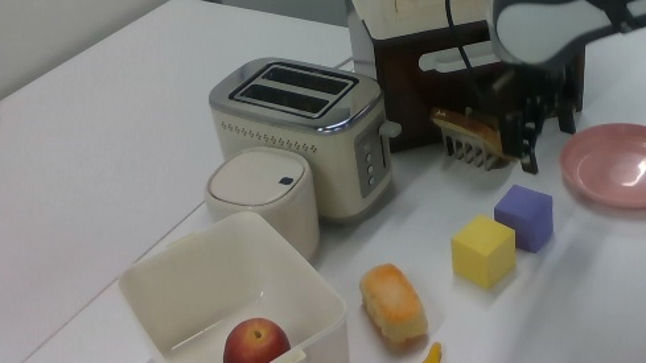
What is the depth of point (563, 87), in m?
1.074
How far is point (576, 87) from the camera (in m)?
1.059
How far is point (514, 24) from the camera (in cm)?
79.1
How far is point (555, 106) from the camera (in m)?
1.032
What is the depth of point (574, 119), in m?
1.074
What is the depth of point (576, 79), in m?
1.054
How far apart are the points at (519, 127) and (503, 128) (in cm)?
2.1
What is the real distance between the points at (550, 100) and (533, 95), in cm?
5.1
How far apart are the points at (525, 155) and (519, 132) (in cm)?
4.3
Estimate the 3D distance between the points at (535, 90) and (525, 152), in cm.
8.3
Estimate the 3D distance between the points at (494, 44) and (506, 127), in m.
0.105
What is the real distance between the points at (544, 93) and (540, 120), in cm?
4.5
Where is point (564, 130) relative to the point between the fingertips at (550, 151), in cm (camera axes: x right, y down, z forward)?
2.4, -2.7, 2.5
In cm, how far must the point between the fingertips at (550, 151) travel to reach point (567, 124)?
4.6
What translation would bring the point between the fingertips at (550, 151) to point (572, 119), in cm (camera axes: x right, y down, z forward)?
3.1, -4.2, 0.4
